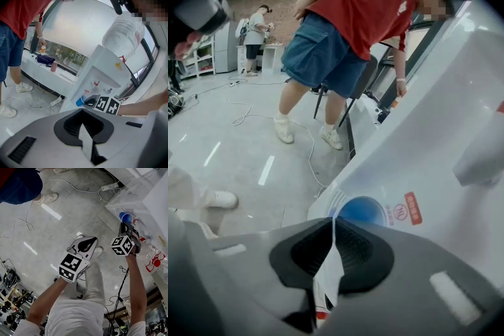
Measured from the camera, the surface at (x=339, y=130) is 47 inches away.
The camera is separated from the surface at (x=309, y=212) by 21 inches.
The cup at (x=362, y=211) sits 5 inches from the camera.
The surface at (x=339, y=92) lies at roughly 23 inches from the camera.
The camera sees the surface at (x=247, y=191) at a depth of 19 inches.
